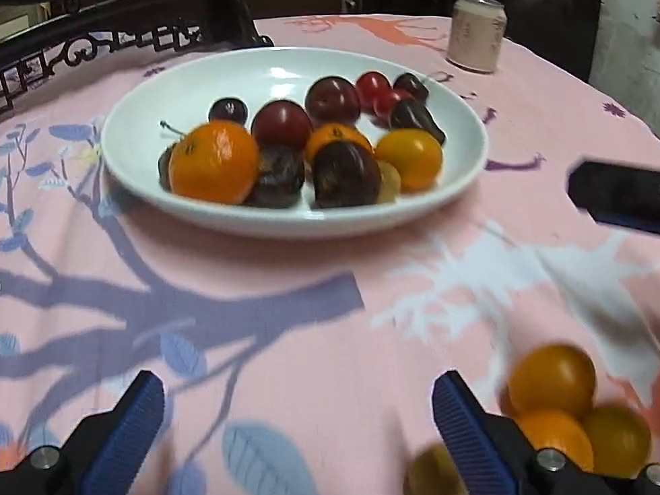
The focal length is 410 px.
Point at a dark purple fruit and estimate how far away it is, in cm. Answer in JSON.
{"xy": [347, 176], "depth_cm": 19.1}
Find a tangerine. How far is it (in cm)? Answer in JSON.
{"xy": [215, 160], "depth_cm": 17.9}
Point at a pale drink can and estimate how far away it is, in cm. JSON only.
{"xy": [477, 29], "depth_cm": 38.3}
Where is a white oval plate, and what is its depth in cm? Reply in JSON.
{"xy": [178, 96], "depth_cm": 30.4}
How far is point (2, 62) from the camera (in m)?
0.294
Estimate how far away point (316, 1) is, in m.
1.001
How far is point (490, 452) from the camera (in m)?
0.078
